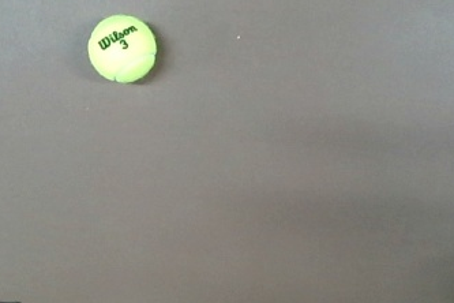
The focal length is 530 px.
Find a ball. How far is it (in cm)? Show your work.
Position in the image: (122, 48)
Edges: (89, 49), (156, 49)
Size in the image = 156 − 89 = 67 px
Real size ≈ 6.6 cm
Distance = focal length × real size ÷ size in the image = 530 × 6.6 ÷ 67 = 52.2 cm
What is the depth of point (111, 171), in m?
0.597
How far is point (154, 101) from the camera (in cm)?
58.7
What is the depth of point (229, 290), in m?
0.618
